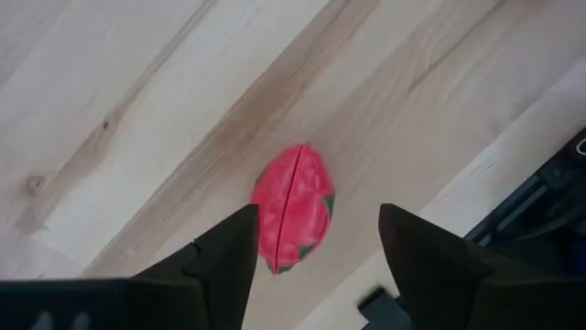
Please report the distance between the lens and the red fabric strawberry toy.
148 mm or so.
